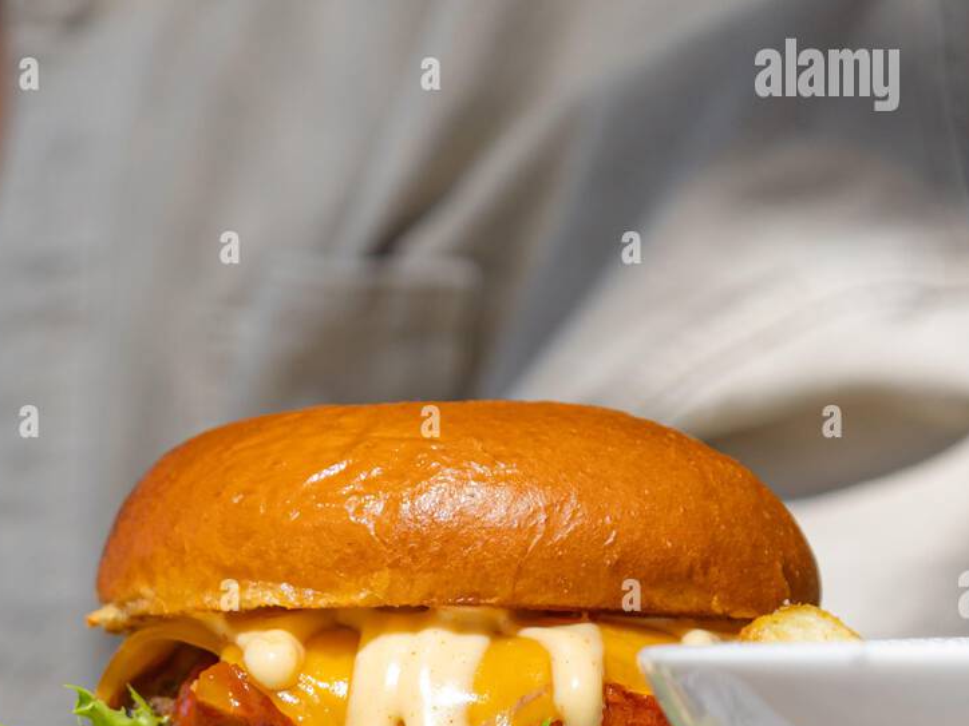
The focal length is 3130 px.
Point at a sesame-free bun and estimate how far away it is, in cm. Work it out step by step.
Pixel: (450, 518)
Endpoints: (121, 518), (791, 518)
Span in pixels = 791 - 121 = 670 px
True span ≈ 10.7 cm
Distance from the camera = focal length · true span / span in pixels = 3130 · 10.7 / 670 = 50.0 cm
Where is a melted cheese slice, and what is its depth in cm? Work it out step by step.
Pixel: (411, 703)
Endpoints: (105, 698), (735, 631)
Span in pixels = √((735 - 105)² + (698 - 631)²) = 634 px
True span ≈ 9.9 cm
Distance from the camera = focal length · true span / span in pixels = 3130 · 9.9 / 634 = 48.9 cm
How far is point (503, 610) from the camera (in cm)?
49.5
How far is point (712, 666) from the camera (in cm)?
40.0
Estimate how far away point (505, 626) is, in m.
0.495
